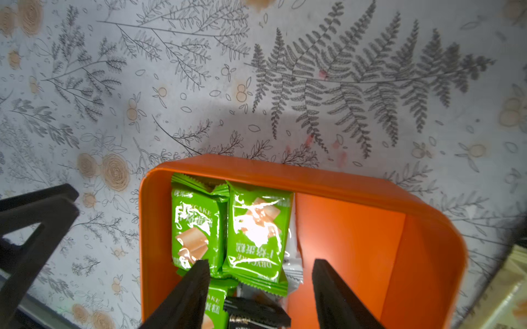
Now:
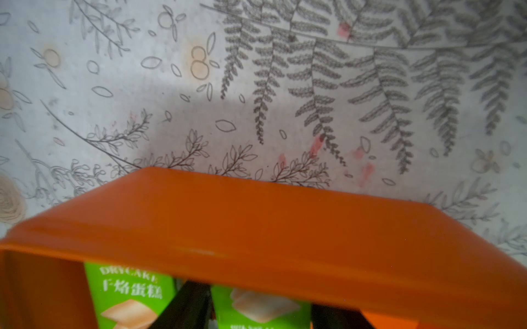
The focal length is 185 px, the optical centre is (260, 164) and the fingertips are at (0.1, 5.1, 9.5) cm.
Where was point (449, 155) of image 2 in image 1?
[396, 146]
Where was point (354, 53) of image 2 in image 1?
[329, 86]
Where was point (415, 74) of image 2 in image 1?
[367, 96]
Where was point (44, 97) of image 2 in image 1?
[153, 113]
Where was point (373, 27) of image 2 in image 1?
[339, 72]
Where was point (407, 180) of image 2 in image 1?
[370, 163]
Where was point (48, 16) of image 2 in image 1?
[164, 71]
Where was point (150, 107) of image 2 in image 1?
[211, 117]
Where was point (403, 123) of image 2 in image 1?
[362, 125]
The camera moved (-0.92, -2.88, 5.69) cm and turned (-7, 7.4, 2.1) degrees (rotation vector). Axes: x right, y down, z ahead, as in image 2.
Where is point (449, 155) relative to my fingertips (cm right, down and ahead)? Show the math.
Match in image 1: (396, 146)
Lens distortion: small
Corrected for the turn = (396, 146) rotated by (7, -7.4, -2.1) degrees = (363, 121)
Shift in x = 363 - 449 = -86 px
Pixels from centre = 363 - 260 = 103 px
Depth = (focal length * move right - pixels from centre * move ahead) / shift = (185 * (-0.92) - 103 * 5.69) / (-86) = (-170.2 - 586.07) / (-86) = -756.27 / (-86) = 8.8 cm
Right of the camera = (x - centre x) * depth / focal length = (449 - 260) * 8.8 / 185 = 9.0 cm
Down from the camera = (y - centre y) * depth / focal length = (155 - 164) * 8.8 / 185 = -0.4 cm
Offset = (right, down, depth) - fingertips = (9.0, -0.4, 8.8) - (0.1, 5.1, 9.5) = (8.9, -5.5, -0.7) cm
Between the fingers? no
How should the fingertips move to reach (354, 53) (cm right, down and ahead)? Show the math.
Match in image 1: (329, 86)
Lens distortion: small
Corrected for the turn = (329, 86) rotated by (7, -7.4, -2.1) degrees = (303, 59)
Shift in x = 303 - 354 = -51 px
Pixels from centre = 303 - 260 = 43 px
Depth = (focal length * move right - pixels from centre * move ahead) / shift = (185 * (-0.92) - 43 * 5.69) / (-51) = (-170.2 - 244.67) / (-51) = -414.87 / (-51) = 8.1 cm
Right of the camera ≈ 4.1 cm
Down from the camera ≈ -4.6 cm
Offset = (right, down, depth) - fingertips = (4.1, -4.6, 8.1) - (0.1, 5.1, 9.5) = (4.0, -9.7, -1.4) cm
Between the fingers? no
